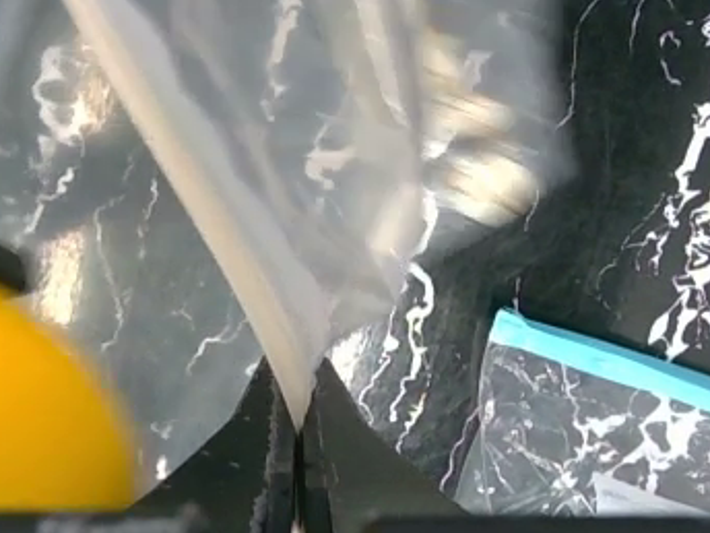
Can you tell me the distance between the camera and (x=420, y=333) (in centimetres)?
39.0

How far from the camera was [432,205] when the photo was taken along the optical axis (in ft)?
1.228

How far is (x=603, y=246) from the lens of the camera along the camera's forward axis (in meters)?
0.378

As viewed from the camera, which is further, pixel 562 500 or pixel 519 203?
pixel 562 500

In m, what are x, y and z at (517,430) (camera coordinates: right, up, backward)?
(0.078, -0.080, -0.399)

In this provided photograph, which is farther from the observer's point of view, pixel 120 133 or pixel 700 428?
pixel 700 428

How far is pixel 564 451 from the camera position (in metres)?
0.403

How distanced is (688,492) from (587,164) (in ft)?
0.567

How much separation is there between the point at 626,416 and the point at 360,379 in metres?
0.130

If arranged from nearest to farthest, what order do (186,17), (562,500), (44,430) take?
(44,430)
(186,17)
(562,500)

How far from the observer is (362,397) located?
0.399m

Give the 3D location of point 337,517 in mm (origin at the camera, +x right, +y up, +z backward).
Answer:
(-2, -24, -77)

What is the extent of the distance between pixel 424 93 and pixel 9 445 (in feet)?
0.952

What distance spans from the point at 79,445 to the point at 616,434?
0.341m

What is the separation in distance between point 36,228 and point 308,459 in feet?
1.064

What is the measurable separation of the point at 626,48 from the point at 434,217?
0.110 meters

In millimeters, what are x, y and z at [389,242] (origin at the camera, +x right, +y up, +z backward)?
(15, 11, -379)

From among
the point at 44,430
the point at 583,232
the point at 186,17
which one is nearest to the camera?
the point at 44,430

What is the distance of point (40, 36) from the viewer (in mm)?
358

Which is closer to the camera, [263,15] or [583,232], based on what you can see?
[263,15]

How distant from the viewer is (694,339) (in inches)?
15.28

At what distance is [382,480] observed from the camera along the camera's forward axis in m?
0.087

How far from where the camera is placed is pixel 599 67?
1.174 feet
